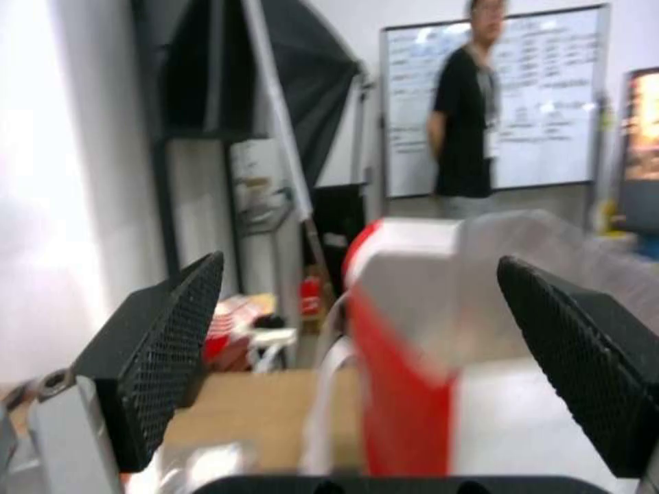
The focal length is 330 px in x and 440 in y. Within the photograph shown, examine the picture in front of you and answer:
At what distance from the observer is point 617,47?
85.78 inches

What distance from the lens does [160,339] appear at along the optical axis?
8.2cm

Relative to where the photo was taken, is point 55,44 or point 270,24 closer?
point 55,44

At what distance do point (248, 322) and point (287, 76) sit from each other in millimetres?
678

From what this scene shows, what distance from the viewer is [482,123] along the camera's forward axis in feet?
5.630

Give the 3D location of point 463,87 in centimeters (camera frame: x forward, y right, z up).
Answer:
(166.1, 66.3, 60.5)

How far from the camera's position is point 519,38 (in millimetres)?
2152

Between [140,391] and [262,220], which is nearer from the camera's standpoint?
[140,391]

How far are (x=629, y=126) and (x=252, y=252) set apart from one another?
1554 millimetres

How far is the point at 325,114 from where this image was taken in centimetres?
122.8

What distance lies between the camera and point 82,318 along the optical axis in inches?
27.57

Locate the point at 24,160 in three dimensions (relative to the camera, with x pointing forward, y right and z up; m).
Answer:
(0.668, -0.619, 0.134)

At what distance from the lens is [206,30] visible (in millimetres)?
879

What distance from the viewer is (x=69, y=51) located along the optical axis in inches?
26.63

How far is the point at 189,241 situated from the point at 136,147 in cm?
25.9

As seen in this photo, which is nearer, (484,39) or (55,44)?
(55,44)

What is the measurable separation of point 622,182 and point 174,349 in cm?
130.2
